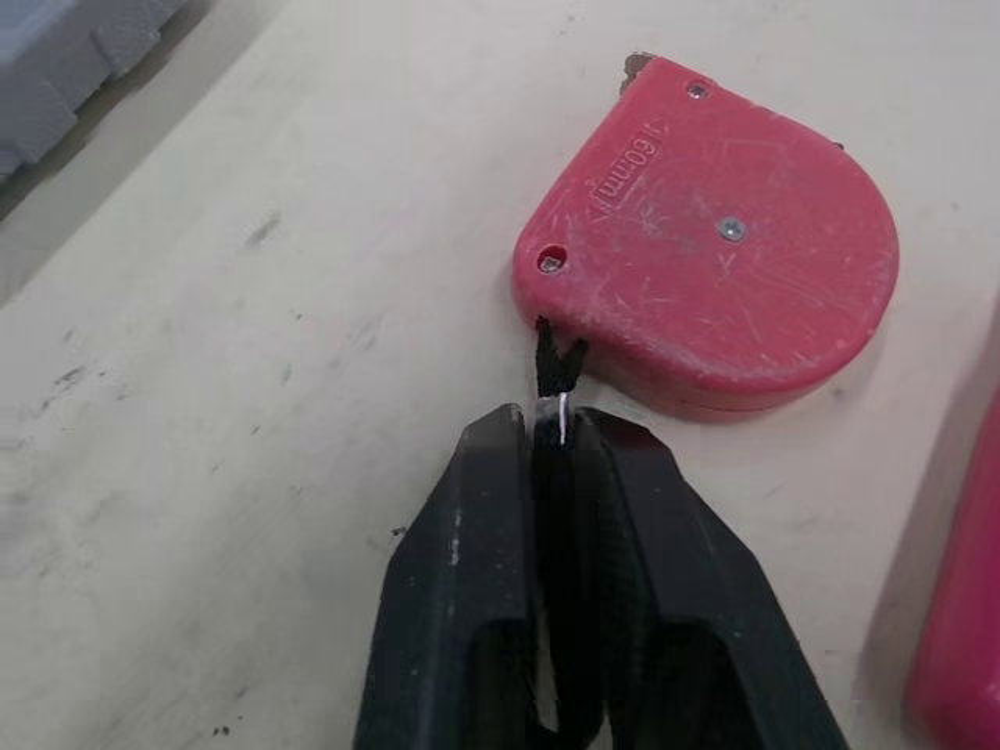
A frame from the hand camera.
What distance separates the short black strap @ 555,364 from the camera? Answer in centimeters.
9.9 centimeters

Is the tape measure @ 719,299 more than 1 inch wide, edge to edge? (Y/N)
Y

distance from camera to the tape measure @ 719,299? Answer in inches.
3.7 inches

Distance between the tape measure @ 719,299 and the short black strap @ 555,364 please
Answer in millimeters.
27 millimeters

